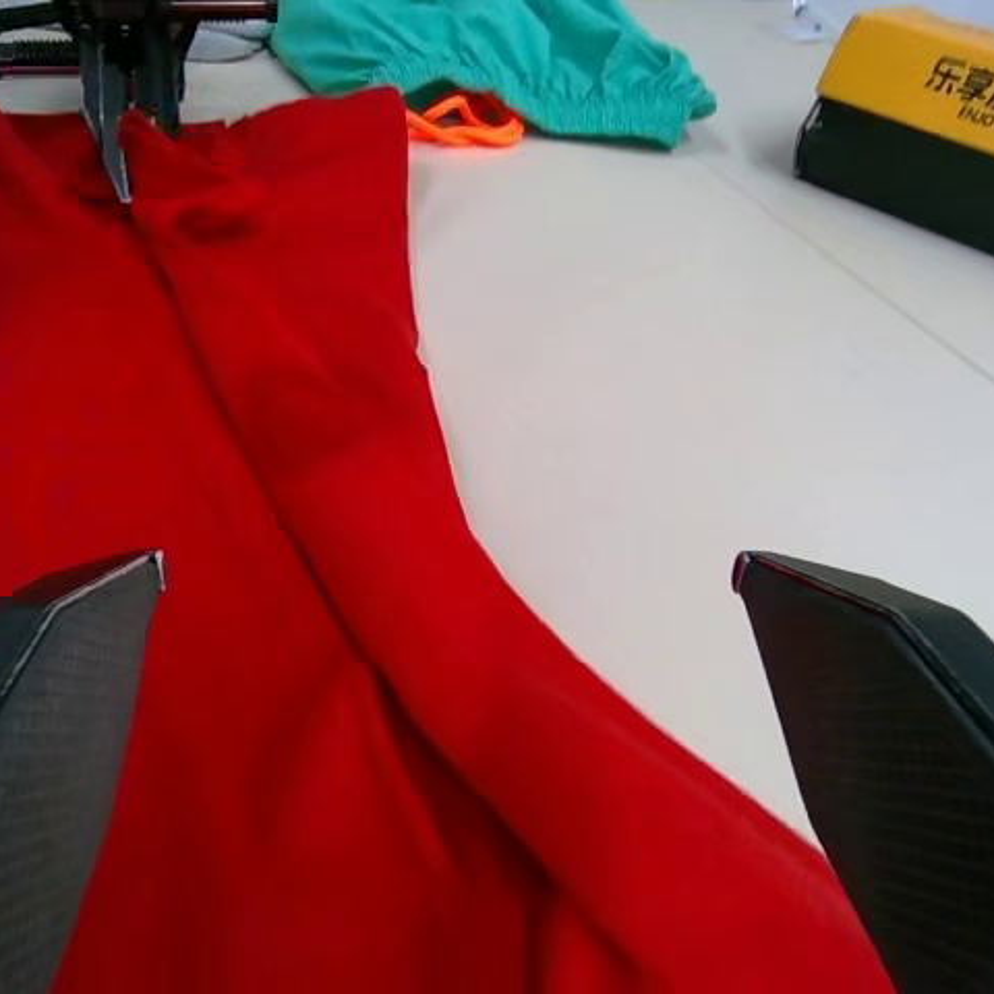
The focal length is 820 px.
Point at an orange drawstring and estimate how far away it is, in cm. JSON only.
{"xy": [495, 125], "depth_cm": 45.4}
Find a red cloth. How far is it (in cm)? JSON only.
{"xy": [384, 792], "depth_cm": 15.6}
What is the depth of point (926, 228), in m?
0.449
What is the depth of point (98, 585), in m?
0.082
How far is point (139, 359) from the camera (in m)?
0.244
